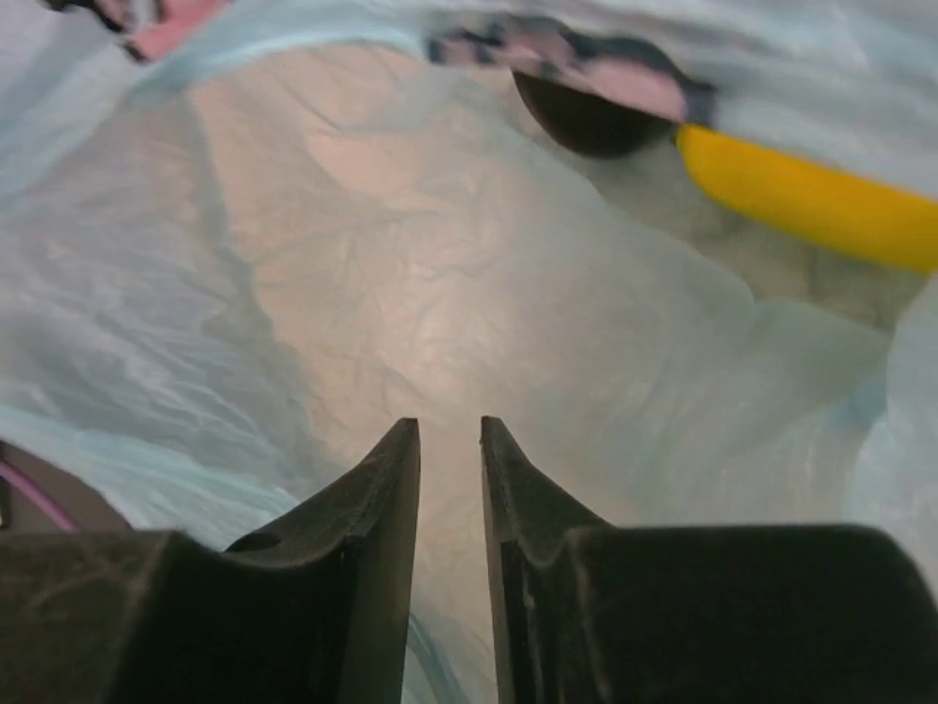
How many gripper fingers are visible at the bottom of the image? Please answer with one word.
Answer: Two
What direction, left or right, puts the gripper in line with the dark round fruit near [586, 118]? Reply in plain English.
Answer: Relative to my fingers, the dark round fruit near [586, 118] is on my right.
How far forward must the end effector still travel before its fingertips come level with the dark round fruit near [586, 118]? Roughly is fine. Reply in plain English.
Answer: Only counting the approach direction, the dark round fruit near [586, 118] is forward of the fingertip plane by 0.14 m.
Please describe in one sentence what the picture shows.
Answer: The picture shows a dark gripper in front of a pale, translucent plastic bag, with a yellow object and a dark rounded object visible towards the upper right.
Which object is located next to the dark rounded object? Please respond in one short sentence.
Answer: A smooth yellow object is next to the dark rounded object.
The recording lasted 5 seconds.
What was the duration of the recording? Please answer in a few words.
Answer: 5 seconds
